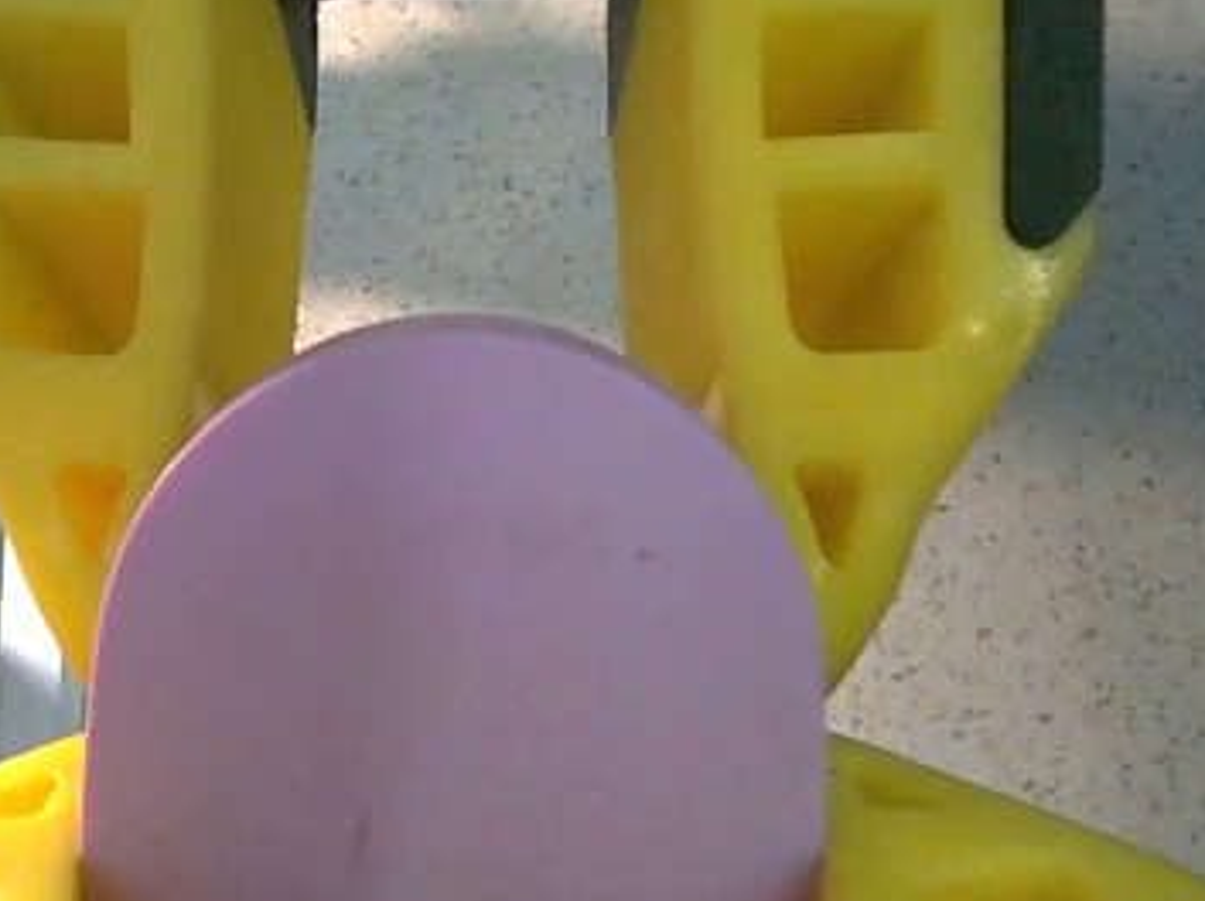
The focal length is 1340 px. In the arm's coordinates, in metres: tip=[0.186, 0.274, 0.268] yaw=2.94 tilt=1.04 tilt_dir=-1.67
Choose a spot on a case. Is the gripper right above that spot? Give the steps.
Case: at (455, 745)
Where the gripper would land: (451, 810)
Offset right in the image ≈ 0.005 m
Offset up in the image ≈ -0.003 m
Image right, in the arm's axes = (cos(yaw), sin(yaw)) = (cos(2.94), sin(2.94)) = (-0.980, 0.200)
Image up, in the arm's axes = (-sin(yaw), cos(yaw)) = (-0.200, -0.980)
Move = offset right · image right + offset up · image up = 0.005 · (-0.980, 0.200) + (-0.003) · (-0.200, -0.980) = (-0.004, 0.004) m
New position = tip + move = (0.186, 0.274) + (-0.004, 0.004) = (0.182, 0.278) m
Distance to move = √((-0.004)² + 0.004²) = 0.006 m
Lined up (within 0.02 m)? 0.006 < 0.02, so yes
